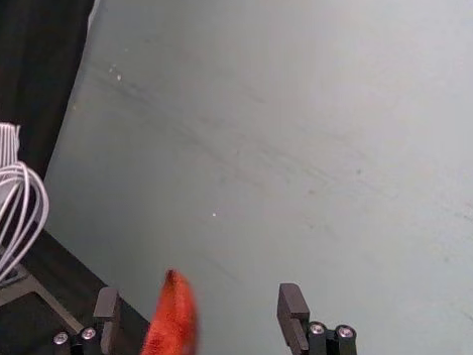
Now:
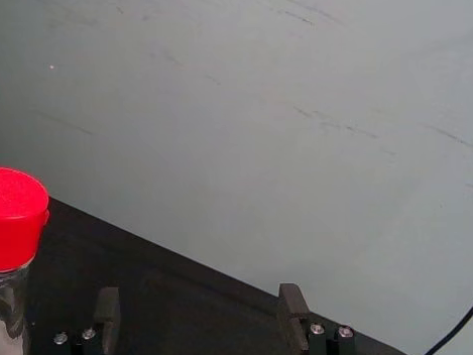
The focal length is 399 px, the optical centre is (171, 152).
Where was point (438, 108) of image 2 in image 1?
out of view
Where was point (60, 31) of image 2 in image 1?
[228, 187]
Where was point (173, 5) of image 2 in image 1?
[341, 186]
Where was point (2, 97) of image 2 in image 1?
[165, 229]
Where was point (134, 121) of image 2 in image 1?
[283, 281]
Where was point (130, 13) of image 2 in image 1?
[297, 185]
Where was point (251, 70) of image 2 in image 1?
[417, 263]
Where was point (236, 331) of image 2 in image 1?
out of view
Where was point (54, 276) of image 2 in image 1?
out of view
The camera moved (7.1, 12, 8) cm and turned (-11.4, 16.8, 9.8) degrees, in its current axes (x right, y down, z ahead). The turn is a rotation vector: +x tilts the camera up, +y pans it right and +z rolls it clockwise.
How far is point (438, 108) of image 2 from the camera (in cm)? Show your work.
Same point in image 1: out of view, so can't triangulate
Depth ≈ 59.7 cm
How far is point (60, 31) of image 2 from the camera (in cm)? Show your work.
Same point in image 1: (228, 187)
Lens distortion: small
Corrected for the turn = (228, 187) rotated by (11.4, -16.8, -9.8) degrees = (109, 107)
Shift in y = 107 - 31 = 76 px
Pixels from centre = 107 - 152 = -45 px
Depth = (focal length * move down - pixels from centre * move ahead) / shift = (399 * 12 - (-45) * 8) / 76 = (4788 - (-360)) / 76 = 5148 / 76 = 67.7 cm
